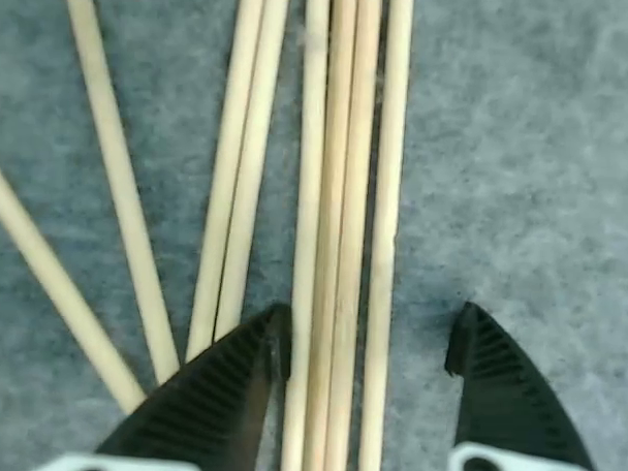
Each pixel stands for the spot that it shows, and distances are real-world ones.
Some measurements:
Input: What's the as-the-crow-flies distance from pixel [525, 456] to pixel [598, 116]?
Output: roughly 3.7 inches
Input: What's the range from the camera to pixel [429, 365]?
Output: roughly 5.3 inches
Input: What's the depth of pixel [525, 456] in this frame?
Output: roughly 3.0 inches
Input: Work out how far pixel [422, 351] is from the camera's viewpoint.
Output: roughly 5.2 inches
Input: camera to pixel [589, 330] distance pls
Output: roughly 5.2 inches
Input: Is pixel [52, 55] out past 3 inches from the camera? True or false?
Output: true
Input: Can you measure pixel [422, 351] to pixel [429, 365]?
Output: roughly 0.2 inches
Input: Let me know the depth of pixel [374, 394].
Output: roughly 5.1 inches
